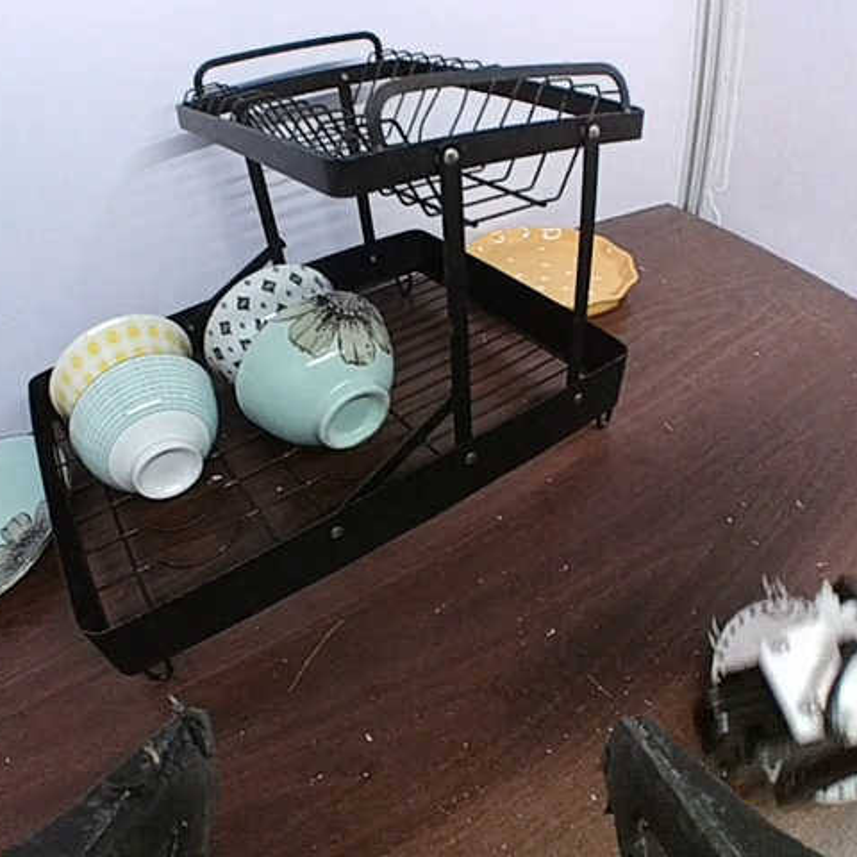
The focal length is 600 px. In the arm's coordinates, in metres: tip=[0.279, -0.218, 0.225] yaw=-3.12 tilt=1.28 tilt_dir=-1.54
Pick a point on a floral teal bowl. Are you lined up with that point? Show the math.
Floral teal bowl: at (318, 370)
Going straight down, the gripper lands: below the picture
Gap right in the picture: about -0.064 m
Gap up in the picture: about 0.272 m
Picture right, in the arm's axes = (cos(yaw), sin(yaw)) = (cos(-3.12), sin(-3.12)) = (-1.000, -0.022)
Picture up, in the arm's axes = (-sin(yaw), cos(yaw)) = (0.022, -1.000)
Move = gap right * picture right + gap up * picture up = -0.064 * (-1.000, -0.022) + 0.272 * (0.022, -1.000) = (0.070, -0.271) m
Goal = tip + move = (0.279, -0.218) + (0.070, -0.271) = (0.349, -0.489) m
Distance to move = sqrt(0.070^2 + (-0.271)^2) = 0.280 m
Lined up (within 0.02 m)? 0.280 >= 0.02, so no
